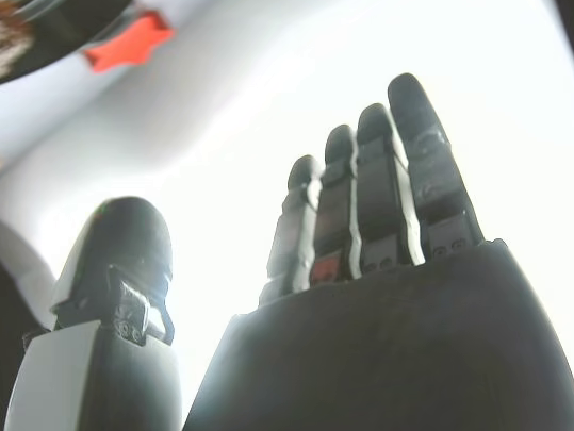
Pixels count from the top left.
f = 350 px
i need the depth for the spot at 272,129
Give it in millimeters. 295 mm.
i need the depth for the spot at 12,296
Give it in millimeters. 516 mm.
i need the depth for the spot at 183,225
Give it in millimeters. 360 mm.
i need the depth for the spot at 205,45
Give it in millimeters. 285 mm.
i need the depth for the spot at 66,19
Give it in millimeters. 180 mm.
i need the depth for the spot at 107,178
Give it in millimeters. 361 mm.
